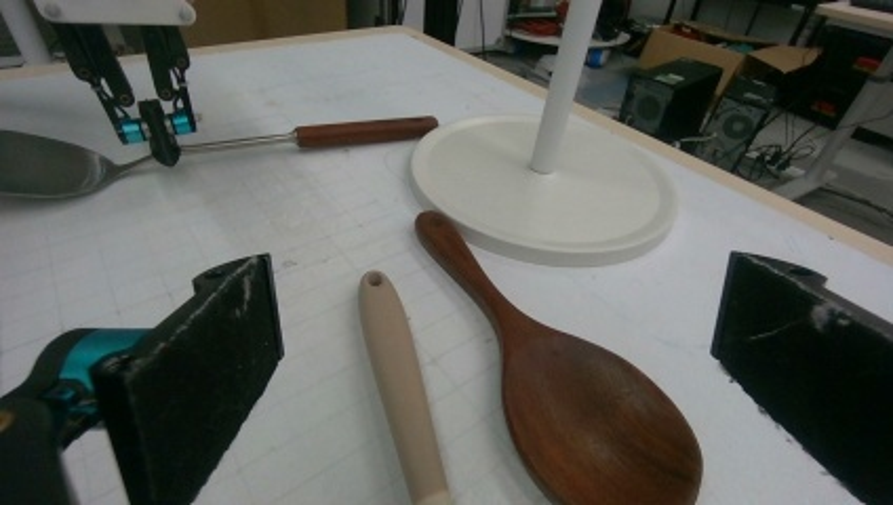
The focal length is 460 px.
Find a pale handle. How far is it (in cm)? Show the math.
Pixel: (401, 388)
Edges: (379, 396), (424, 384)
Size in the image = √((424 − 379)² + (396 − 384)²) = 47 px
Real size ≈ 2.0 cm
Distance = focal length × real size / size in the image = 460 × 2.0 / 47 = 19.6 cm
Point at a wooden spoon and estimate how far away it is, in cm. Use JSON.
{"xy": [569, 396], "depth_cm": 20.0}
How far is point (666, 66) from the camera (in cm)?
161.2
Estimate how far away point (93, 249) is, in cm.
27.3
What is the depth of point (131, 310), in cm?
23.8
